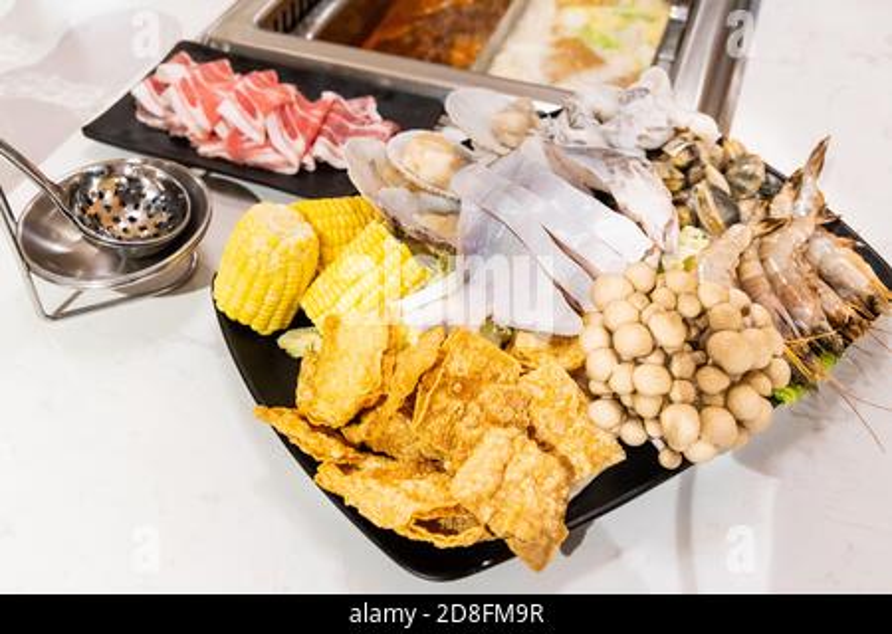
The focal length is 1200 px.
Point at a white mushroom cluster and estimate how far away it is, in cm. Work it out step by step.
Position in the image: (680, 363)
Opposite edges: (591, 312), (770, 419)
Span in the image = √((770 − 591)² + (419 − 312)²) = 209 px
Real span ≈ 10.0 cm
Distance from the camera = focal length × real span / span in the image = 1200 × 10.0 / 209 = 57.4 cm
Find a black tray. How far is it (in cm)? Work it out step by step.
Position in the image: (306, 82)
Opposite edges: (84, 133), (441, 113)
Span in the image = √((441 − 84)² + (133 − 113)²) = 358 px
Real span ≈ 23.6 cm
Distance from the camera = focal length × real span / span in the image = 1200 × 23.6 / 358 = 79.1 cm
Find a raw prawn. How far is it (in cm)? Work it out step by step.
Position in the image: (726, 256)
Opposite edges: (708, 280), (746, 224)
Span in the image = √((746 − 708)² + (280 − 224)²) = 68 px
Real span ≈ 3.5 cm
Distance from the camera = focal length × real span / span in the image = 1200 × 3.5 / 68 = 61.8 cm
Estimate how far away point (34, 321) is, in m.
0.689
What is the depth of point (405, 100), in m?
0.836
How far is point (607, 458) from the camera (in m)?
0.580
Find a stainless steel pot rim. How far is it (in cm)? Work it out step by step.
Position in the image: (151, 262)
Opposite edges: (26, 262), (211, 211)
Span in the image = √((211 − 26)² + (262 − 211)²) = 192 px
Real span ≈ 11.2 cm
Distance from the camera = focal length × real span / span in the image = 1200 × 11.2 / 192 = 70.0 cm
